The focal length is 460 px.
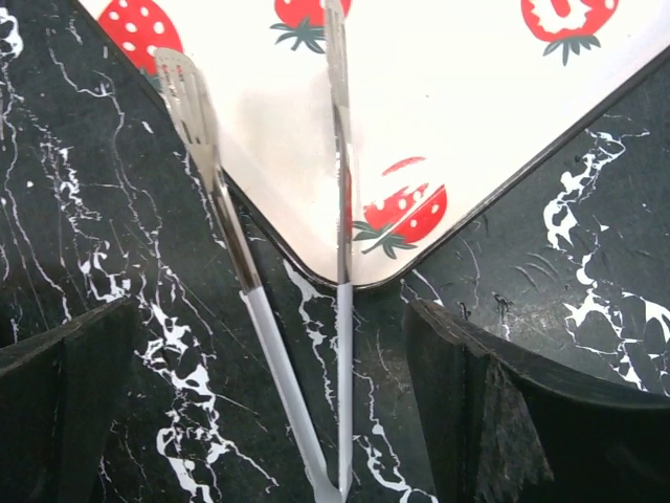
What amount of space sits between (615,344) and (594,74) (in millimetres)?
146

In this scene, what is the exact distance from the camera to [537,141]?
0.840 feet

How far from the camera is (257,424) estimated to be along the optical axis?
297 mm

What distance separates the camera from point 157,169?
293mm

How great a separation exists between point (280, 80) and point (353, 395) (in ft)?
0.655

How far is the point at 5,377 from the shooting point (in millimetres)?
77

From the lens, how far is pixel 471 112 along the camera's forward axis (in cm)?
26.0

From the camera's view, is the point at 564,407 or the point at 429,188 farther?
the point at 429,188

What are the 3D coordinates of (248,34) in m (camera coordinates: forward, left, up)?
(0.274, 0.053, 0.133)

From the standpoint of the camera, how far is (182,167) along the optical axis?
290mm

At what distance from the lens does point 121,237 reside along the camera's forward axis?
0.986 ft

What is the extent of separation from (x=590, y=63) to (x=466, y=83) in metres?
0.062

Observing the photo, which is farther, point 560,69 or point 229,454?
point 229,454

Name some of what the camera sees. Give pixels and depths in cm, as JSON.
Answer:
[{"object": "tray", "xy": [478, 126], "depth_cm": 26.0}]

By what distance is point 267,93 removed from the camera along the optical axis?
0.904ft

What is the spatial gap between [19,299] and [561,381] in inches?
14.18

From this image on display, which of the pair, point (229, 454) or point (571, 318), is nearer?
point (571, 318)

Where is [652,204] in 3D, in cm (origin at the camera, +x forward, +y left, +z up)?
(25.6, -16.8, 2.5)
